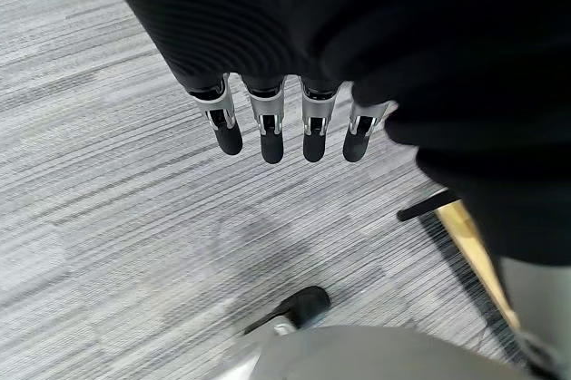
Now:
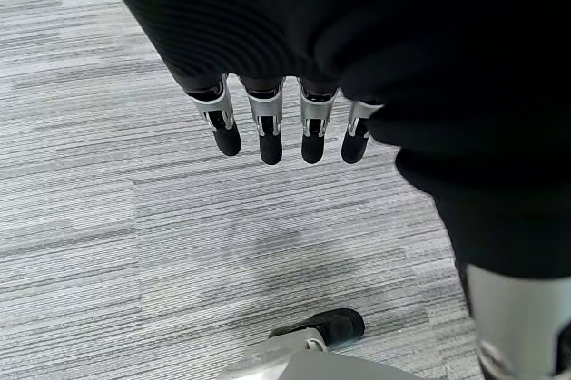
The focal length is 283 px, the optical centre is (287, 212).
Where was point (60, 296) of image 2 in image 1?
[12, 364]
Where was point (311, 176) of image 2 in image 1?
[245, 167]
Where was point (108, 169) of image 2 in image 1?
[21, 216]
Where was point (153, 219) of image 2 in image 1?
[89, 257]
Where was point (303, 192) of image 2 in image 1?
[241, 186]
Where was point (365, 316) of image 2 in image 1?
[328, 287]
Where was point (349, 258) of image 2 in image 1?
[302, 239]
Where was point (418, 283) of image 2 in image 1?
[369, 243]
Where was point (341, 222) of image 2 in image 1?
[285, 206]
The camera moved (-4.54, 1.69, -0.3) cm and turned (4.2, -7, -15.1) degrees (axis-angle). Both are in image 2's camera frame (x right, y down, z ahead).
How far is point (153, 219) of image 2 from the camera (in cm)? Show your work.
Match in image 1: (89, 257)
Lens distortion: small
Without the rotation = (89, 257) rotated by (-4.2, 7, 15.1) degrees = (128, 229)
Shift in x = 128 - 153 = -25 px
Pixels from centre = 128 - 287 = -159 px
Depth = (focal length * move right - pixels from centre * move ahead) / shift = (283 * (-4.54) - (-159) * (-0.3)) / (-25) = (-1284.82 - 47.7) / (-25) = -1332.52 / (-25) = 53.3 cm
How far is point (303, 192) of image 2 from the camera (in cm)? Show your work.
Match in image 1: (241, 186)
Lens distortion: small
Without the rotation = (241, 186) rotated by (-4.2, 7, 15.1) degrees = (281, 200)
Shift in x = 281 - 303 = -22 px
Pixels from centre = 281 - 287 = -6 px
Depth = (focal length * move right - pixels from centre * move ahead) / shift = (283 * (-4.54) - (-6) * (-0.3)) / (-22) = (-1284.82 - 1.8) / (-22) = -1286.62 / (-22) = 58.5 cm
